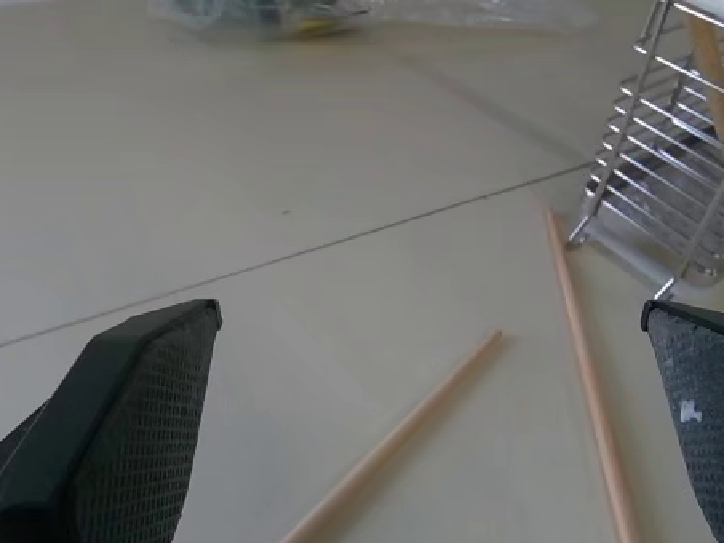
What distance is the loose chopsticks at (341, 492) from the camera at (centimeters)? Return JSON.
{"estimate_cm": 23.5}
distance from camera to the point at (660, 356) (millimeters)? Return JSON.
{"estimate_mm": 98}
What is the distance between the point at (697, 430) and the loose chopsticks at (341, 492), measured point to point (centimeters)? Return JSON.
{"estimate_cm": 16.9}
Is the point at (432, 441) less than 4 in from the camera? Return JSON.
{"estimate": false}
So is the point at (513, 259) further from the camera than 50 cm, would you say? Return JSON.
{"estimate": false}
